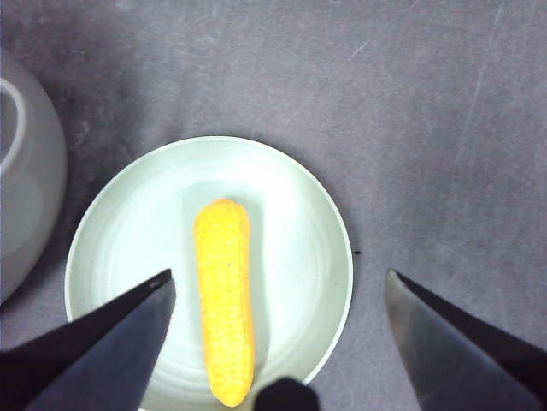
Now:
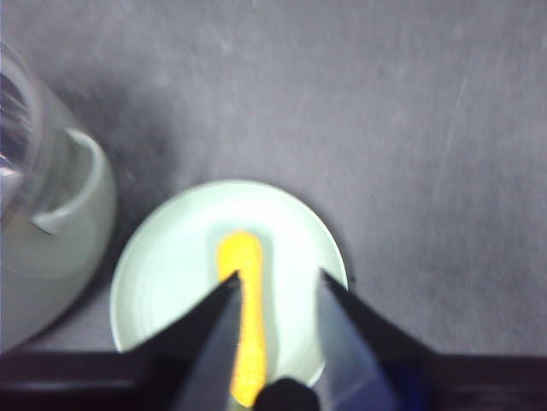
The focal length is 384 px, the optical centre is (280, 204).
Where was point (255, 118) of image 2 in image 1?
[239, 52]
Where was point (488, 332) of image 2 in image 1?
[515, 316]
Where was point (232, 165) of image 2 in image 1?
[211, 113]
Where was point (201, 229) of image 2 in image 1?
[175, 192]
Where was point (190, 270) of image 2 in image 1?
[162, 243]
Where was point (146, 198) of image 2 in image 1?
[107, 153]
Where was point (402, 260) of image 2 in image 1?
[418, 231]
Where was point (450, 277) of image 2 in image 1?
[474, 251]
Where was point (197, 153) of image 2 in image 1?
[169, 97]
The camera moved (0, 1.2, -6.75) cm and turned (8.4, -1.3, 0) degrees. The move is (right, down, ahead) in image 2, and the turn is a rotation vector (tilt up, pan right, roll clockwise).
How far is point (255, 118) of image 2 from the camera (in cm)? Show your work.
Match in image 1: (239, 52)
Lens distortion: small
Corrected for the turn = (239, 52) rotated by (-8.4, 1.3, 0) degrees = (249, 114)
Parallax in x = 249 − 255 = -6 px, too small to triangulate
Estimated depth ≈ 43.7 cm
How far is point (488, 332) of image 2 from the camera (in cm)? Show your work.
Match in image 1: (515, 316)
Lens distortion: small
Corrected for the turn = (515, 316) rotated by (-8.4, 1.3, 0) degrees = (541, 383)
Parallax in x = 541 − 488 = 53 px
Pixels from centre = 541 − 280 = 261 px
Depth = (focal length × move right − pixels from centre × move ahead) / parallax = (384 × 0 − 261 × (-6.75)) / 53 = (0 − (-1761.75)) / 53 = 1761.75 / 53 = 33.2 cm
